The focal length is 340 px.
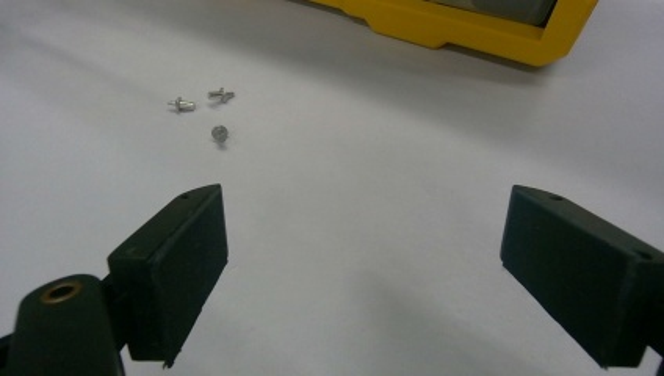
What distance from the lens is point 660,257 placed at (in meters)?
0.062

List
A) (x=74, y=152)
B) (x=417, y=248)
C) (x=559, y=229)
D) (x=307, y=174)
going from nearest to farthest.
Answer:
1. (x=559, y=229)
2. (x=417, y=248)
3. (x=307, y=174)
4. (x=74, y=152)

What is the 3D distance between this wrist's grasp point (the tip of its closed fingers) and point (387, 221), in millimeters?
62

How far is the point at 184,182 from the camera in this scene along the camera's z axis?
0.193m

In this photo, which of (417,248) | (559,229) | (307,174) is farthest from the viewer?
(307,174)

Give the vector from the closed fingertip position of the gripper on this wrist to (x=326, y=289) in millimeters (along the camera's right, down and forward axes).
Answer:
(-11, 39, 40)

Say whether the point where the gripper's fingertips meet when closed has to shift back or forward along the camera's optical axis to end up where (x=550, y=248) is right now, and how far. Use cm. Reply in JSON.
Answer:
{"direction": "back", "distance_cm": 3.2}

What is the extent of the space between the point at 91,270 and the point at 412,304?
15.3cm

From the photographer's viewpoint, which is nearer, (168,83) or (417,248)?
(417,248)

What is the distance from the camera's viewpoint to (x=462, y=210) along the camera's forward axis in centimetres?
17.2

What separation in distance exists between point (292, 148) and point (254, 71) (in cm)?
8.2

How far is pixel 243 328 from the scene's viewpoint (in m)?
0.145

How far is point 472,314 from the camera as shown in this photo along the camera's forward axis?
5.64 inches

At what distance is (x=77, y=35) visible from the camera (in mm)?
294

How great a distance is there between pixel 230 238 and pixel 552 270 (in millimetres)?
136

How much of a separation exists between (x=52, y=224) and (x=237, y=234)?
0.103 meters

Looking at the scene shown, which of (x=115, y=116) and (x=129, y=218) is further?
(x=115, y=116)

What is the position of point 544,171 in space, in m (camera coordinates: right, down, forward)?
(0.115, -0.009, 0.182)

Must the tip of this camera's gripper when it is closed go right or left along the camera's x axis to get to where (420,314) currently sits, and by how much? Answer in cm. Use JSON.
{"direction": "right", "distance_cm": 2.9}

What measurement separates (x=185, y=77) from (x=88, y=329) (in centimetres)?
23.3

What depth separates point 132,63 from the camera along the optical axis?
0.264 m

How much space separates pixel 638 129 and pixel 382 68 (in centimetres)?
15.7

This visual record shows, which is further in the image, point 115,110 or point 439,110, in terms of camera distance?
point 115,110

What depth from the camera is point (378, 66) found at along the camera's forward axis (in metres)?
0.241

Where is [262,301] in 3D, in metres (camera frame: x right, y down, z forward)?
(-0.031, 0.051, 0.151)

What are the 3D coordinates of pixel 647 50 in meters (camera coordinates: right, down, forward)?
(0.220, -0.095, 0.236)

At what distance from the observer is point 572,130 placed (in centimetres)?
19.8
